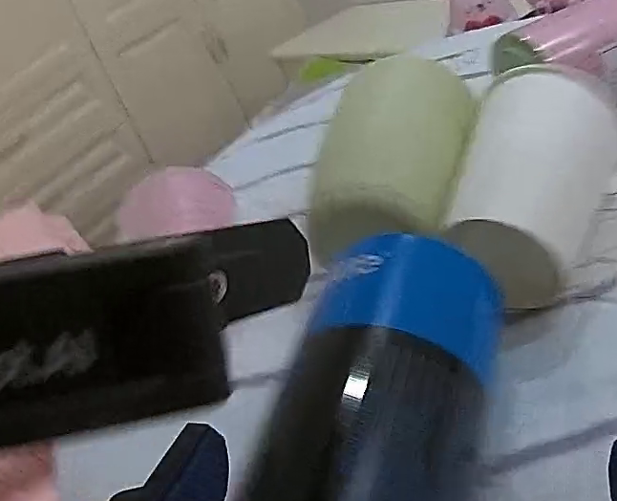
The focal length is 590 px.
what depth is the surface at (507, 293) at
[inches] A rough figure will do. 8
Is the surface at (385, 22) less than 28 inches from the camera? no
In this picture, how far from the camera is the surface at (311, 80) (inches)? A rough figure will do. 55
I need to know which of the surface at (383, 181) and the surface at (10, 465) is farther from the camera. surface at (10, 465)
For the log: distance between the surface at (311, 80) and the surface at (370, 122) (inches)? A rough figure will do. 47
